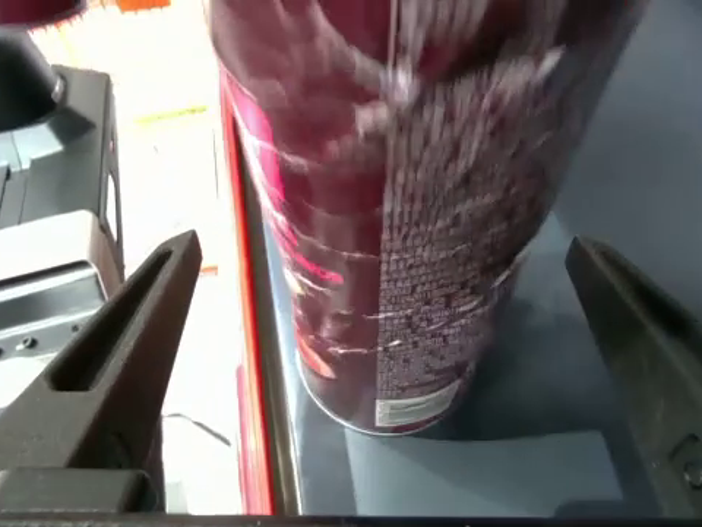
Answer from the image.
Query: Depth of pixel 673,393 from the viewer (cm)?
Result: The depth is 8.1 centimetres.
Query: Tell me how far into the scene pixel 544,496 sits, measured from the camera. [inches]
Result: 6.2 inches.
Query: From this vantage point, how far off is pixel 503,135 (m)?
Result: Close to 0.068 metres.
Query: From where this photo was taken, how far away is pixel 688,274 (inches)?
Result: Maybe 7.9 inches.
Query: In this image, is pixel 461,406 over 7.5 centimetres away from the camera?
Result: yes
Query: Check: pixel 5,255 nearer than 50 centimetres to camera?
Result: yes
